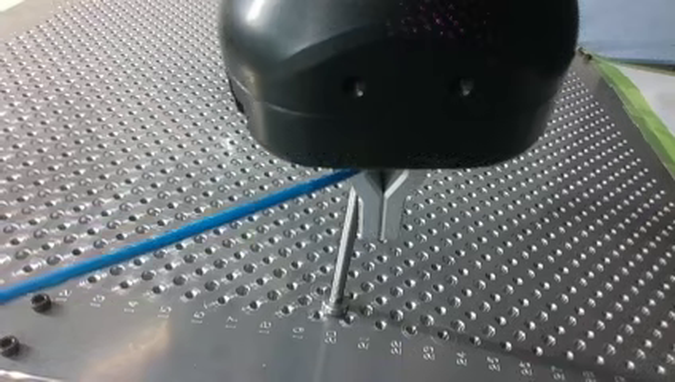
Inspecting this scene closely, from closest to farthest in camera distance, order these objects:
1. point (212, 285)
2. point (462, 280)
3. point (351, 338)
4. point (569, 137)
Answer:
point (351, 338) → point (212, 285) → point (462, 280) → point (569, 137)

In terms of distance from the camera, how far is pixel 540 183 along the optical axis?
0.46 m

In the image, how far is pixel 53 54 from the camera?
52.3cm

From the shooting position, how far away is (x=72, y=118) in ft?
1.43

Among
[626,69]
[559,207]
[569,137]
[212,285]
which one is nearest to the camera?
[212,285]

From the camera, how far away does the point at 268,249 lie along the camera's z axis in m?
0.34

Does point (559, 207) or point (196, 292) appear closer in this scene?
point (196, 292)

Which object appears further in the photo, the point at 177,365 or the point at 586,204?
the point at 586,204

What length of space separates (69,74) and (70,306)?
31.2cm

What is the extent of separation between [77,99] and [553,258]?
448 mm

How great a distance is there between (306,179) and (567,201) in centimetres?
24.0

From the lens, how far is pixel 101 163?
1.283 feet

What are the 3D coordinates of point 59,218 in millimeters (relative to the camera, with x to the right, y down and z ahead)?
(-195, 9, 335)

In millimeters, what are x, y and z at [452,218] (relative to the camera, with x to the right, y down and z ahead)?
(91, 11, 403)

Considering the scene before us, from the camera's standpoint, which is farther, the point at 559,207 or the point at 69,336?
the point at 559,207

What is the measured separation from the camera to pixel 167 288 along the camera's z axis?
302 millimetres

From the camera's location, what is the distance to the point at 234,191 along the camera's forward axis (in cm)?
38.6

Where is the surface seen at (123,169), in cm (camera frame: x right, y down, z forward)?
(-17.6, -2.9, 38.8)

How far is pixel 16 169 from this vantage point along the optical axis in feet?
1.21

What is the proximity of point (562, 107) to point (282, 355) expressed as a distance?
0.51m

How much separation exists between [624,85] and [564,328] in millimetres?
537

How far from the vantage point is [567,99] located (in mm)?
639
